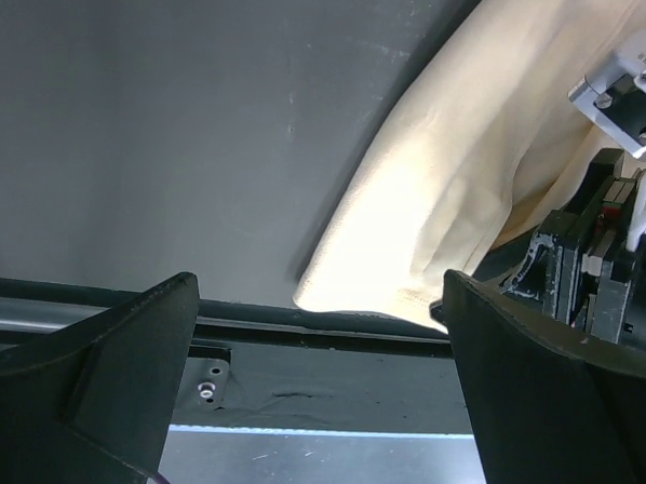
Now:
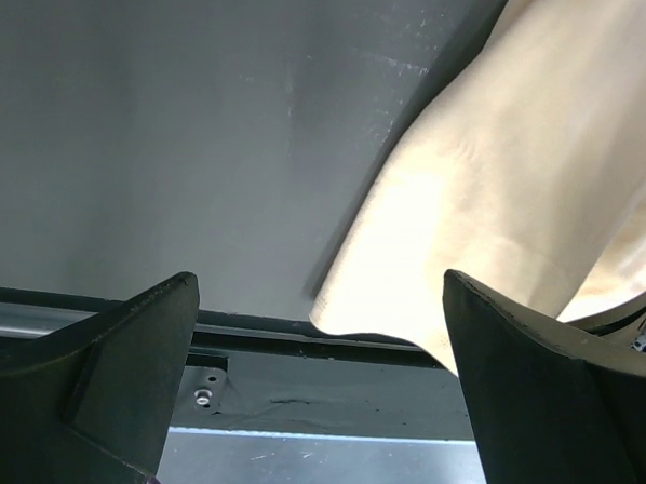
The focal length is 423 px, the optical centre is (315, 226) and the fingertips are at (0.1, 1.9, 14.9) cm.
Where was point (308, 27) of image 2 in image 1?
[307, 19]
